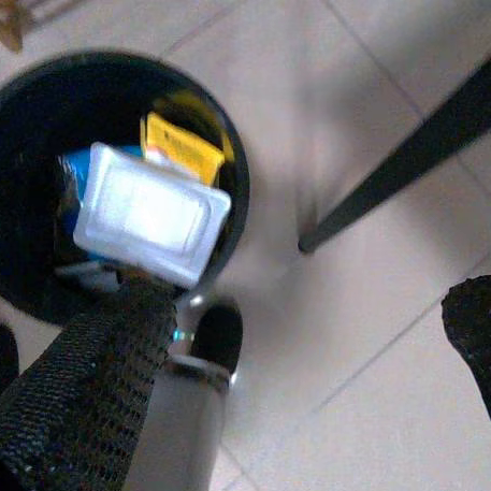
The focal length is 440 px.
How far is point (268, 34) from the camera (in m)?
0.63
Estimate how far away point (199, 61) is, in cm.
62.3
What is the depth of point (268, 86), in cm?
62.9
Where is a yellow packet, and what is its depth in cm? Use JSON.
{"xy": [163, 139], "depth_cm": 49.4}
